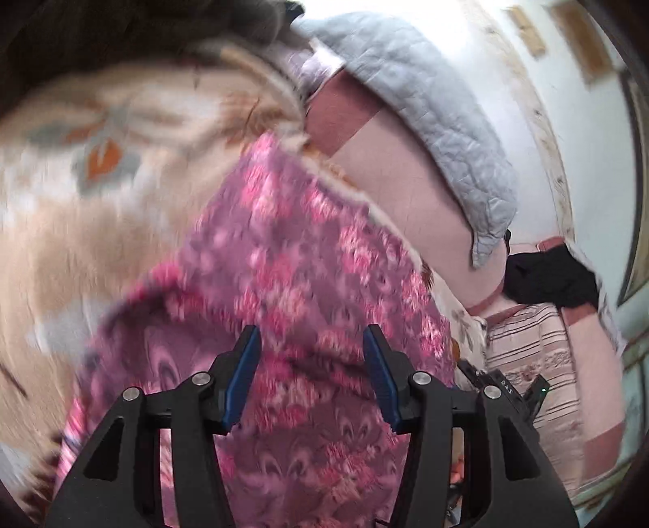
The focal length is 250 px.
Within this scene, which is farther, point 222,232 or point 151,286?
point 222,232

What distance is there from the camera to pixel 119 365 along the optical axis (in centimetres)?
8.9

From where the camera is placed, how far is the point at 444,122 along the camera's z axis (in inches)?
11.98

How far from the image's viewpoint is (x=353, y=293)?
24.7cm

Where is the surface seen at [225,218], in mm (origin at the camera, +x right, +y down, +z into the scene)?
(-62, -34, 161)

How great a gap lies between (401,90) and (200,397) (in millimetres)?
401

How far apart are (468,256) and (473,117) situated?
1.114 feet

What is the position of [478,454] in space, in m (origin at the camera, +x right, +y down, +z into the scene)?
(0.049, 0.056, 0.047)

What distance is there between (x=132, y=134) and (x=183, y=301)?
13.8cm

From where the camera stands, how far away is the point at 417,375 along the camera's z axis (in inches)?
3.02

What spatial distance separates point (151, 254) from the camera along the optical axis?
12.7cm

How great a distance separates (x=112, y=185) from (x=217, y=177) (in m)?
0.094

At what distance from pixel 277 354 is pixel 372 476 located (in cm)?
15.1

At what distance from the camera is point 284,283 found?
0.185 metres

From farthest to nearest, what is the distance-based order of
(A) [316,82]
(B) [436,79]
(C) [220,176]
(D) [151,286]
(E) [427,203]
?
(E) [427,203] → (A) [316,82] → (B) [436,79] → (C) [220,176] → (D) [151,286]

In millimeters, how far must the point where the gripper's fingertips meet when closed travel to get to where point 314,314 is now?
64

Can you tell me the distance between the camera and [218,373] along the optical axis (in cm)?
7.9

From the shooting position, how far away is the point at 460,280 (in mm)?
589

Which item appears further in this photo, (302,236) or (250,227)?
(302,236)

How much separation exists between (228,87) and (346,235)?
0.234m

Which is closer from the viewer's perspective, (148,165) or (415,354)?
(148,165)

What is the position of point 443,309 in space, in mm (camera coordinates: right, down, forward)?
(273, 89, 481)

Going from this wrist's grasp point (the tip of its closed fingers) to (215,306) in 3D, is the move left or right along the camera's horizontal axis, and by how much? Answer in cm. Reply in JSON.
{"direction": "left", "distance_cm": 5.9}

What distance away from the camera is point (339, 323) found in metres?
0.212

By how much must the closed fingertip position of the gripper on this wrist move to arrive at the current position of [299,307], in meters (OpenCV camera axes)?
(-0.012, -0.005, 0.056)

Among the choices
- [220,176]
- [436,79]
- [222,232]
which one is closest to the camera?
[222,232]

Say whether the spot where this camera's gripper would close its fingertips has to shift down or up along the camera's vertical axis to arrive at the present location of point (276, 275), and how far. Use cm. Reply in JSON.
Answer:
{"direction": "up", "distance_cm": 2.9}
